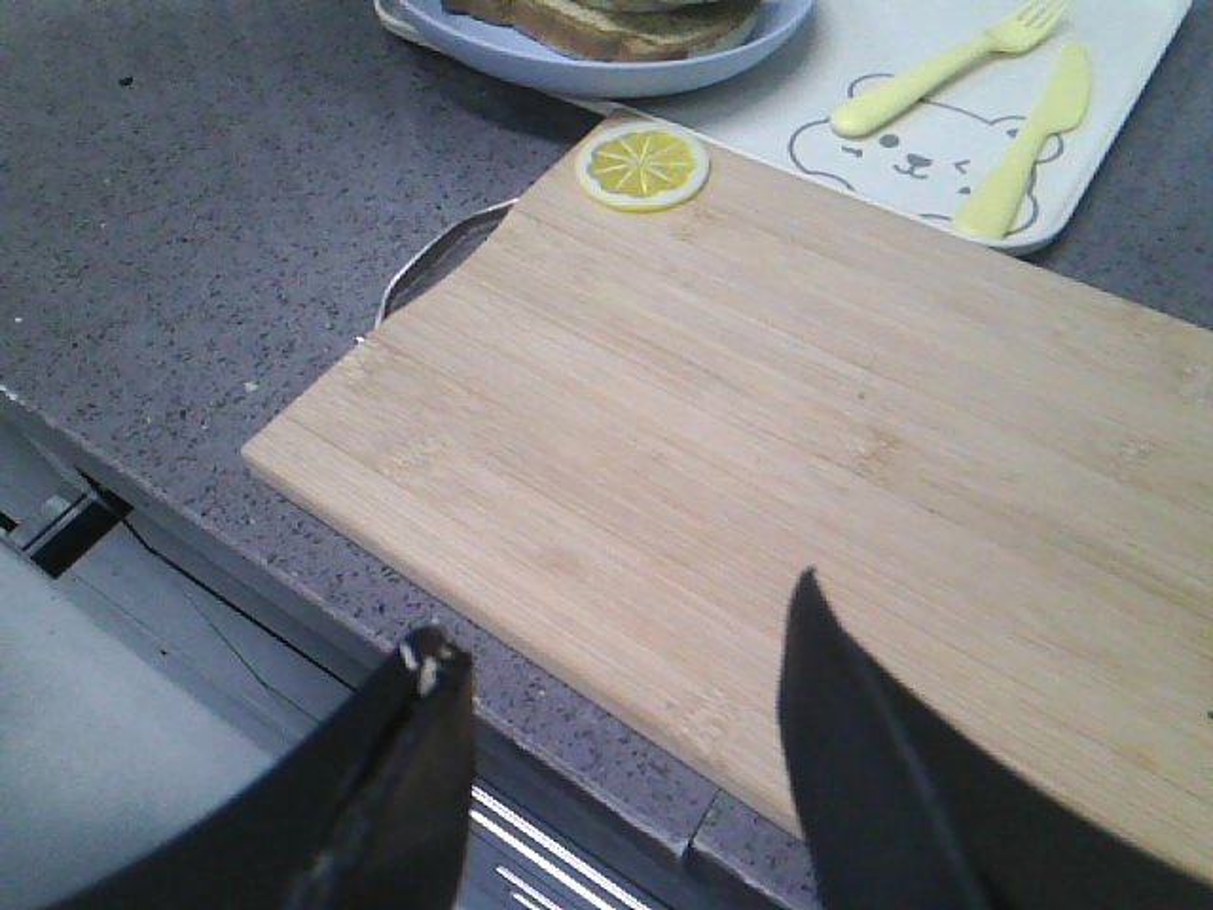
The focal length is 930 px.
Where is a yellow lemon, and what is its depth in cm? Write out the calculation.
Position in the image: (637, 165)
Edge pixels: (575, 167), (707, 167)
Size in the image = 707 - 575 = 132 px
True size ≈ 5.8 cm
Distance from the camera = focal length × true size / size in the image = 930 × 5.8 / 132 = 40.9 cm
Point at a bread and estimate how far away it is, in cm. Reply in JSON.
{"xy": [592, 33], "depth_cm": 44.4}
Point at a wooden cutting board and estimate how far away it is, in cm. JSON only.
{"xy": [637, 418], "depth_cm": 33.3}
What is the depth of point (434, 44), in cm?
45.1
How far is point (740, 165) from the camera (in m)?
0.41
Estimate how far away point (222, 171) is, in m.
0.45
